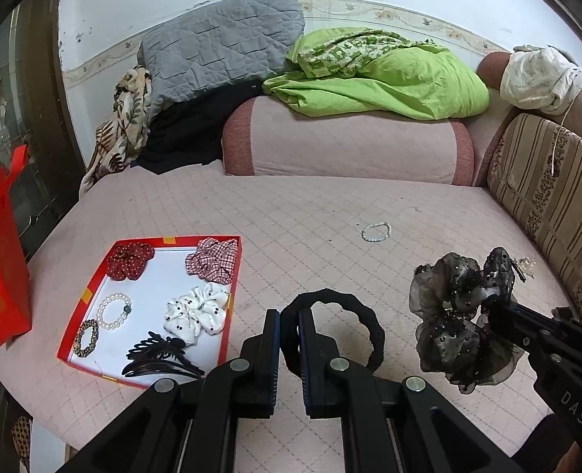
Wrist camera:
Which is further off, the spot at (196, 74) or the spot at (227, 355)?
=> spot at (196, 74)
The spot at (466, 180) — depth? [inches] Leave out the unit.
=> 25.4
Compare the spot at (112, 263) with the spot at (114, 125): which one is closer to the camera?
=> spot at (112, 263)
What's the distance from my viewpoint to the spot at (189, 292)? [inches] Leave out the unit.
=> 12.6
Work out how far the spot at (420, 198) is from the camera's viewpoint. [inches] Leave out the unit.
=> 22.0
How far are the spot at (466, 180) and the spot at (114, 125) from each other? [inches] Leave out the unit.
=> 47.8
